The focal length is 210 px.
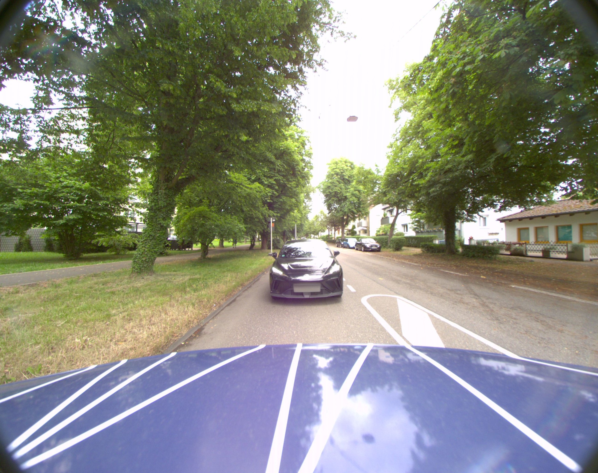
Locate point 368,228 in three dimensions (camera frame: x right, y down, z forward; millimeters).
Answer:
(15435, -2237, 47404)

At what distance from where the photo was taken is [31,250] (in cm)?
1634

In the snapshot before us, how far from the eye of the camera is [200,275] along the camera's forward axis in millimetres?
8104

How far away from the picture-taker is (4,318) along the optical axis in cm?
371

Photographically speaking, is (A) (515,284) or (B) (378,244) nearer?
(A) (515,284)

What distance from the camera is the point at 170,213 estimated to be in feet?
21.4

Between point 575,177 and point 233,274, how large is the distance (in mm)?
14114

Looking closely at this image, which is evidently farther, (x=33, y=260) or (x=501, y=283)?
(x=33, y=260)

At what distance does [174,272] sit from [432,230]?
80.8 ft

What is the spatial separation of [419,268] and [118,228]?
18418 mm

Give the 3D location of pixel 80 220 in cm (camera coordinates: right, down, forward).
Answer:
(-1325, -111, 1267)

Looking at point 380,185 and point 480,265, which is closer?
point 480,265

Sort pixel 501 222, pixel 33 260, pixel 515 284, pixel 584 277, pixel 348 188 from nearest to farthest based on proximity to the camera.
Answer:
pixel 515 284 < pixel 584 277 < pixel 33 260 < pixel 501 222 < pixel 348 188

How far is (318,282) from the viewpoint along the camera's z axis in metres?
4.69

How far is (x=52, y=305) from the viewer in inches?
173

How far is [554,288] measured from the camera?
6.38 meters

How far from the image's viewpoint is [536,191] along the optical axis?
11.1 m

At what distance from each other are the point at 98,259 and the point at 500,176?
24133 mm

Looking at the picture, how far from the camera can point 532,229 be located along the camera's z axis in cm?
1537

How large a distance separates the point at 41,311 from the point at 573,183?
1900cm

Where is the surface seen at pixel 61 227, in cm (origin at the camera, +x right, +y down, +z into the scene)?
(-1255, -58, 1103)

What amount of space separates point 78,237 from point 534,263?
2577 centimetres

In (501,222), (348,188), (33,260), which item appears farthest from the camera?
(348,188)
